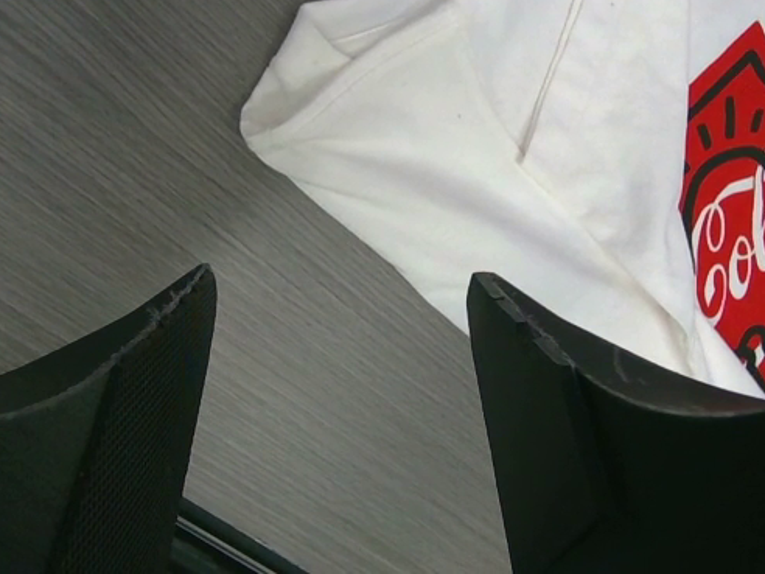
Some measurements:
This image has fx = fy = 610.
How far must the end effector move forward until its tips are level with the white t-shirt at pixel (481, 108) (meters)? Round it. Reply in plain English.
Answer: Something like 0.16 m.
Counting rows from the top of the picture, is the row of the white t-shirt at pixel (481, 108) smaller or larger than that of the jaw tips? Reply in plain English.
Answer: The row number is smaller for the white t-shirt at pixel (481, 108).
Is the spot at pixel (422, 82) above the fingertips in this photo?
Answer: Yes.
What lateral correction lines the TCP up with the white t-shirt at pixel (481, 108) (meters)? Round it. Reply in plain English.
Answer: Looks like 0.07 m to the right.
